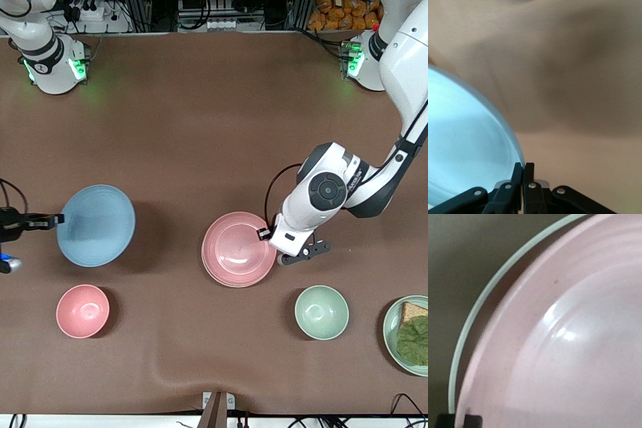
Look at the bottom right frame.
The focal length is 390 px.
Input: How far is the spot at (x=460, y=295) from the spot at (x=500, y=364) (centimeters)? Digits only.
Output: 4.7
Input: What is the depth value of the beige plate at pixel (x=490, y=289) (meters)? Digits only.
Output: 0.191
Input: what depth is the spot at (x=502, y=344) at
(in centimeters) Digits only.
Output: 16.8
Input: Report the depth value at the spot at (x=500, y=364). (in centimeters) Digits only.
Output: 16.9
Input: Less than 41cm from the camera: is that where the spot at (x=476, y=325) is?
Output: Yes.
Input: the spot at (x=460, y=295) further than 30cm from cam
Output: No.
